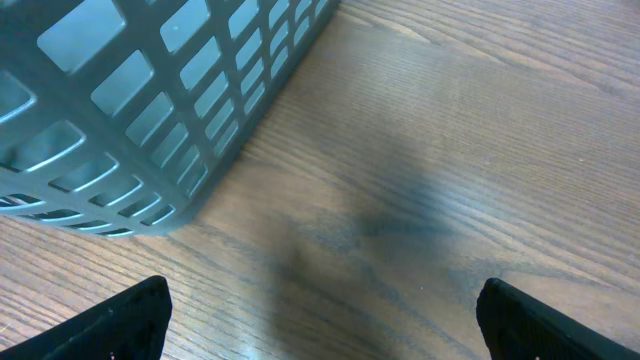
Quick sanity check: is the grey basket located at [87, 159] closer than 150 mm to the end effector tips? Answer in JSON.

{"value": true}

